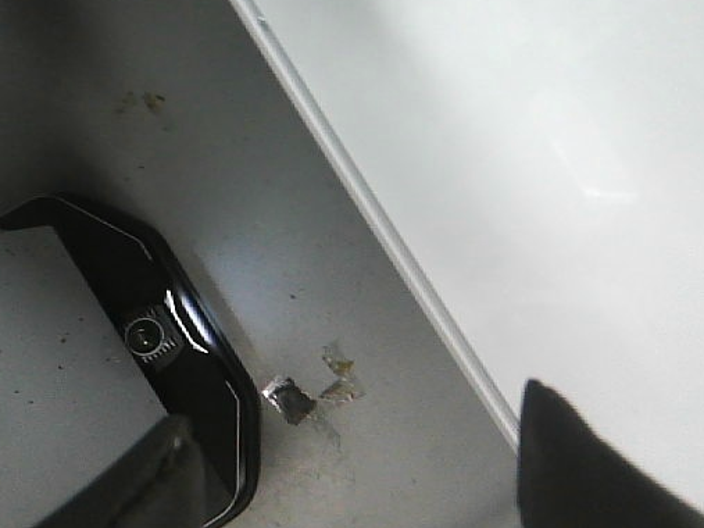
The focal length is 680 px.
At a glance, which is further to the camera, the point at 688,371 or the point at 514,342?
the point at 514,342

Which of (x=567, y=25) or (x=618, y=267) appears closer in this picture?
(x=567, y=25)

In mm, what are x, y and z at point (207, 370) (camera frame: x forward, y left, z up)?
(930, 197, -145)

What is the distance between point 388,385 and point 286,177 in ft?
1.173

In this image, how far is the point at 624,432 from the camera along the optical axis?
1.147 feet

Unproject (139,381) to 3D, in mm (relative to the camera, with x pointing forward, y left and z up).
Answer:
(832, 258, -143)

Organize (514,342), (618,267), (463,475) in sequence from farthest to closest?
1. (463,475)
2. (514,342)
3. (618,267)

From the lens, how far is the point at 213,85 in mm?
1079

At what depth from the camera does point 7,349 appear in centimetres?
65.9

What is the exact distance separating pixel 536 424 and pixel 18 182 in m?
1.089

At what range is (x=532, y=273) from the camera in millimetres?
348

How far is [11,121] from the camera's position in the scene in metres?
1.053

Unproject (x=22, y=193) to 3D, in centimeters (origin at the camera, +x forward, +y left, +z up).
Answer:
(104.1, 49.6, 10.6)

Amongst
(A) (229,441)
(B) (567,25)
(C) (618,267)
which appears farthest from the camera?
(A) (229,441)

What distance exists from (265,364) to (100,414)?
1.109 ft

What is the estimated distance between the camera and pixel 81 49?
1076mm

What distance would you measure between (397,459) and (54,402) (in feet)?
1.736

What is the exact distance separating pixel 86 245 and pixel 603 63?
30.78 inches

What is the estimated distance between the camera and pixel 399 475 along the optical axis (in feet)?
3.363

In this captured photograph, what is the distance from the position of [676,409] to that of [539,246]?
0.098 meters

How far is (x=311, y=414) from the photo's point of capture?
40.55 inches

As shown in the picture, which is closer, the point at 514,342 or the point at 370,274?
the point at 514,342

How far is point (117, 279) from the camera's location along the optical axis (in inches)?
35.88
